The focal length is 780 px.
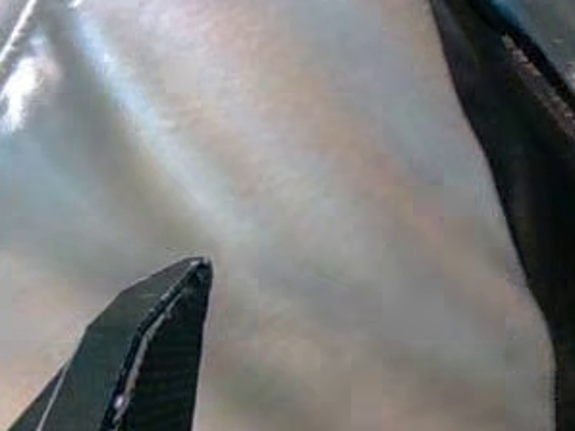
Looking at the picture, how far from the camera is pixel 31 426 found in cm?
8.3

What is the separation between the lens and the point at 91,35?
0.207 m

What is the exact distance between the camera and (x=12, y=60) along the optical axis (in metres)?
0.206

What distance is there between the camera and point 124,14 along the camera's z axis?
0.215 m

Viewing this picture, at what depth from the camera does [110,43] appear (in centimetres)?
20.8

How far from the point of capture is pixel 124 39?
0.690ft

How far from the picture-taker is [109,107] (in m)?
0.211

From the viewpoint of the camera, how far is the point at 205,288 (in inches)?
4.42

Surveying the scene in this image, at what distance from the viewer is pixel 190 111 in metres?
0.215
